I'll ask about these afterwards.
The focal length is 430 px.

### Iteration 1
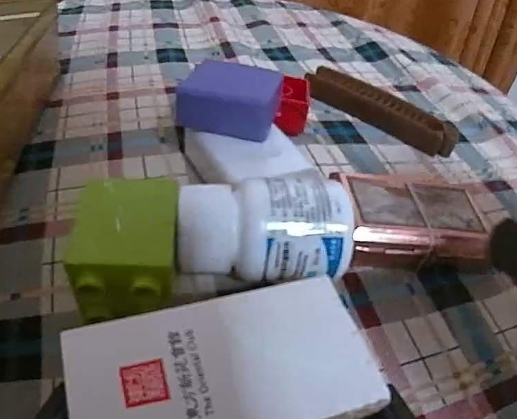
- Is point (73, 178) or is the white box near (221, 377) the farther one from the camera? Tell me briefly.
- It would be point (73, 178).
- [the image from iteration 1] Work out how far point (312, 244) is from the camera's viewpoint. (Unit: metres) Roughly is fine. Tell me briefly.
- 0.13 m from the camera.

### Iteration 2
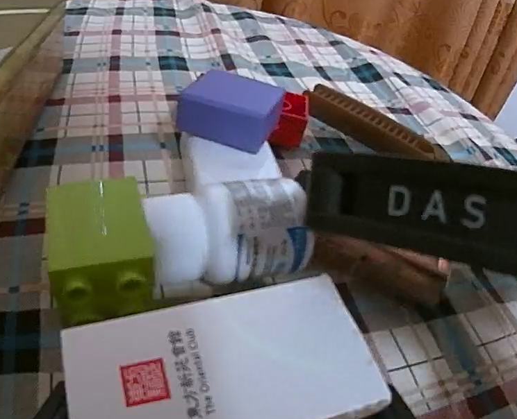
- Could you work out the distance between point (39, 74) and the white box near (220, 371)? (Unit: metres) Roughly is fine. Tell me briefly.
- Estimated: 0.18 m.
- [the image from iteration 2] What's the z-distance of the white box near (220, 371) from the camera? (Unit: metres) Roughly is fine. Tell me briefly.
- The depth is 0.09 m.
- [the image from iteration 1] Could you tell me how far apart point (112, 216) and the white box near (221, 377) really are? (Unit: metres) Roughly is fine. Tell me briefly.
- They're about 0.06 m apart.
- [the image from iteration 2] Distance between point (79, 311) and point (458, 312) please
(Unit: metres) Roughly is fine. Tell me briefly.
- Roughly 0.15 m in a straight line.
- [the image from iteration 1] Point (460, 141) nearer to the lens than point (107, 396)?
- no
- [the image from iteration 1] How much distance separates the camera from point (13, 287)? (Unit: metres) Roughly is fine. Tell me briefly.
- Approximately 0.13 m.
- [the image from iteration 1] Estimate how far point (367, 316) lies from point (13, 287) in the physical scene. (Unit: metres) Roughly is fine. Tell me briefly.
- Close to 0.13 m.
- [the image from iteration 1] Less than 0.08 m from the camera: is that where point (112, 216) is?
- no
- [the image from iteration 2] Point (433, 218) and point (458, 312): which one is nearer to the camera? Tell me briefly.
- The closer one is point (433, 218).
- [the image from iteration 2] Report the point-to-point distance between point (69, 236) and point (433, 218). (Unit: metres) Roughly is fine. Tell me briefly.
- Approximately 0.10 m.
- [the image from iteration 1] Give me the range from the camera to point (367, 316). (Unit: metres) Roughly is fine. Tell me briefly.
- 0.15 m or so.
